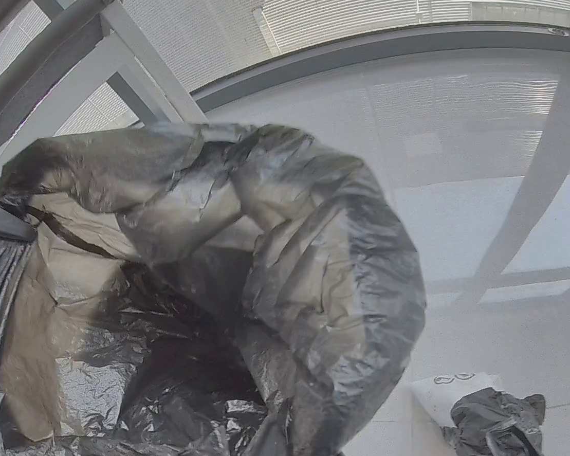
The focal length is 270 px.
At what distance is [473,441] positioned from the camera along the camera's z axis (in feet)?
0.46

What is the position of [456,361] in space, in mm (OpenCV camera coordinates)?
(220, 161, 272)

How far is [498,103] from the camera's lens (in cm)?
47.8

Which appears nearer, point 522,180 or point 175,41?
point 522,180

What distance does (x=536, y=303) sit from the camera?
0.26m

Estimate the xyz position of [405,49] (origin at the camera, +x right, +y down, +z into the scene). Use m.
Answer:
(0.335, -0.521, 0.666)

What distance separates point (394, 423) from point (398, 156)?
0.45m

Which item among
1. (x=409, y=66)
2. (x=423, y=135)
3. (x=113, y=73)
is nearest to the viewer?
(x=113, y=73)

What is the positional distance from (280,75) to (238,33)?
0.20m

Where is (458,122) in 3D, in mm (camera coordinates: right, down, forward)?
(354, -230, 486)

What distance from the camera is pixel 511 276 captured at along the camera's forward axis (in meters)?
0.30

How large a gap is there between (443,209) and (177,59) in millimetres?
936

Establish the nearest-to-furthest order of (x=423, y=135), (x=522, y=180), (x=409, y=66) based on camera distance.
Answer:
(x=522, y=180) → (x=423, y=135) → (x=409, y=66)

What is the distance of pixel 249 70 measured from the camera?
844 millimetres

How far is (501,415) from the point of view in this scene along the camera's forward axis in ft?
0.43

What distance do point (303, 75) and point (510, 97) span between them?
0.56 m

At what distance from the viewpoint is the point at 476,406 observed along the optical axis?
150 mm

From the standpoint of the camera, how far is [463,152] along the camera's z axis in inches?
17.36

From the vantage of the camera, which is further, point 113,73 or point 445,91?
point 445,91

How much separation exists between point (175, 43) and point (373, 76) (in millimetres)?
637

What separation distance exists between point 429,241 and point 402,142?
9.11 inches

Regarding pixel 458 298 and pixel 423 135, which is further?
pixel 423 135

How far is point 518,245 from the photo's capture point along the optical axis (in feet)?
1.03
